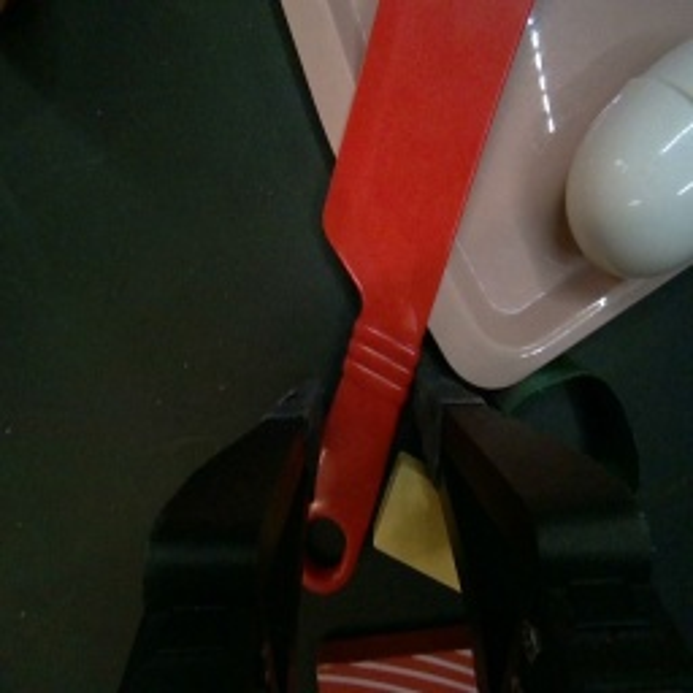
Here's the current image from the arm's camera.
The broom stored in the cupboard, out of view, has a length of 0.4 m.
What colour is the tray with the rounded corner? Pale pink
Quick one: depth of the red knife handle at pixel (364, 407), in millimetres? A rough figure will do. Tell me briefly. Roughly 136 millimetres from the viewpoint.
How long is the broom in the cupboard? 0.4 m
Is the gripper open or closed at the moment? Open
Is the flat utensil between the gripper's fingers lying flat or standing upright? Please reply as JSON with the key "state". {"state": "lying flat"}
